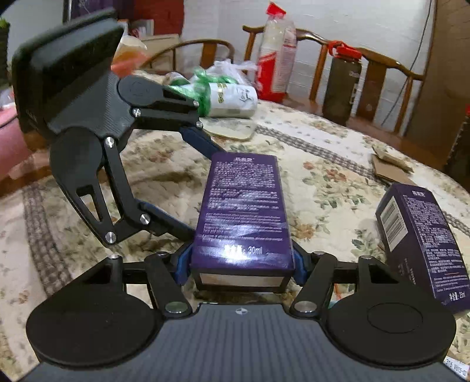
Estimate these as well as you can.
Operator: How wide is the purple box at (243,212), so I know how far to open the claw, in cm? Reply in plain English.
Robot: I'd say 5.2 cm.
Operator: how far is it the dark bottle at (340,85) to the white can at (231,100)
(Unit: cm) Reply in plain English.
Robot: Around 23.5 cm.
Operator: Depth of the floral tablecloth at (323,182) from the viewer, in cm? Reply in plain English.
Robot: Its depth is about 24.0 cm.
Operator: Distance of the dark bottle at (340,85) from the lens, in cm? Reply in plain English.
Robot: It's 38.0 cm away.
Operator: Distance of the flat pouch at (231,129) relative to the purple box at (243,212), in cm? Reply in plain English.
Robot: Around 21.2 cm, point to point.
